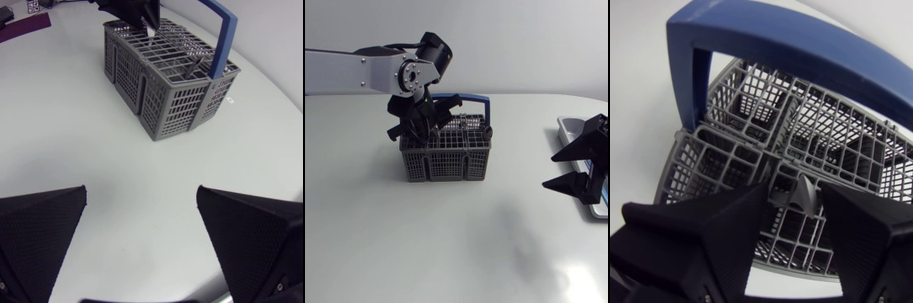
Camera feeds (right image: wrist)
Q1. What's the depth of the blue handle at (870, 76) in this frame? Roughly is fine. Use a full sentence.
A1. The camera is separated from the blue handle at (870, 76) by 3 cm.

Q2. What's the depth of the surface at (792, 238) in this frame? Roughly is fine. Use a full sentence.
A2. The camera is separated from the surface at (792, 238) by 12 cm.

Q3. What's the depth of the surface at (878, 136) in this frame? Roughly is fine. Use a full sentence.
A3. The camera is separated from the surface at (878, 136) by 16 cm.

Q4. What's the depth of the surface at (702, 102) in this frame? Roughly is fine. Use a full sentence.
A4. The camera is separated from the surface at (702, 102) by 10 cm.

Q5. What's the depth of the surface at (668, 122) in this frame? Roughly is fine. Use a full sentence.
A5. The camera is separated from the surface at (668, 122) by 24 cm.

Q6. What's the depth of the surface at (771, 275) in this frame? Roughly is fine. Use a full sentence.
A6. The camera is separated from the surface at (771, 275) by 21 cm.

